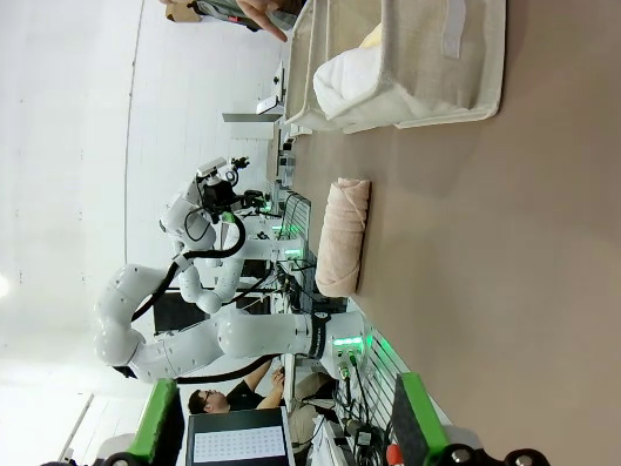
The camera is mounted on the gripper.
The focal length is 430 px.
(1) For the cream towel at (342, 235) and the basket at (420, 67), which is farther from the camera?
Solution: the cream towel
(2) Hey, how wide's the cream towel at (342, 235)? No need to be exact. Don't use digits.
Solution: eight centimetres
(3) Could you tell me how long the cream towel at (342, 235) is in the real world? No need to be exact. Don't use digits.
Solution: twenty-one centimetres
